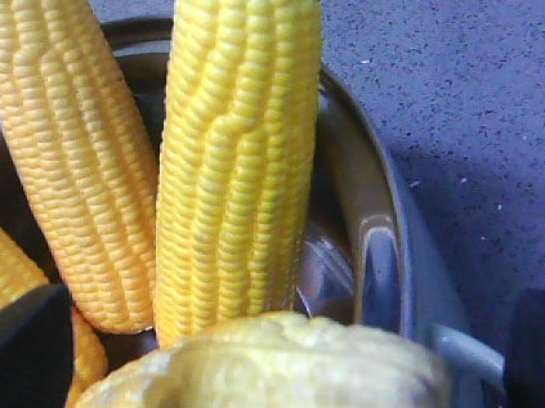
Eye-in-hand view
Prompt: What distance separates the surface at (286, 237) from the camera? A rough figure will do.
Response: approx. 20 cm

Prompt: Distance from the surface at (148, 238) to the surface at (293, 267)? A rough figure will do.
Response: approx. 7 cm

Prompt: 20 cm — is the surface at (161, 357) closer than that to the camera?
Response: yes

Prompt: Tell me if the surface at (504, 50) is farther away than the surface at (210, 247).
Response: yes

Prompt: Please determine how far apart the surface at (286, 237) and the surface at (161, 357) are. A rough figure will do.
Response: approx. 6 cm

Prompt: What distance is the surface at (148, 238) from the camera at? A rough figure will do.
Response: approx. 25 cm

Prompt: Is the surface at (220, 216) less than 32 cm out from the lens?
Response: yes

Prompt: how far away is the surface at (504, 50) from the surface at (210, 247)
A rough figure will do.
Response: approx. 25 cm

